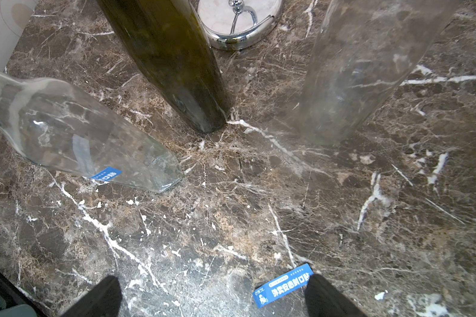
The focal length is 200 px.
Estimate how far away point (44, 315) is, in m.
0.34
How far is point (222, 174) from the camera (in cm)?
30.1
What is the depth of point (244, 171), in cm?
29.3
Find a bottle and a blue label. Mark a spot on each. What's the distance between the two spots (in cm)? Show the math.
Bottle: at (154, 21), depth ≈ 14.9 cm
Blue label: at (293, 280), depth ≈ 25.0 cm
Gap in the image plane ≈ 27.0 cm
Depth gap = 25.0 − 14.9 = 10.1 cm
Distance = √(gap in the image plane² + depth gap²) = √(27.0² + 10.1²) = 28.8 cm
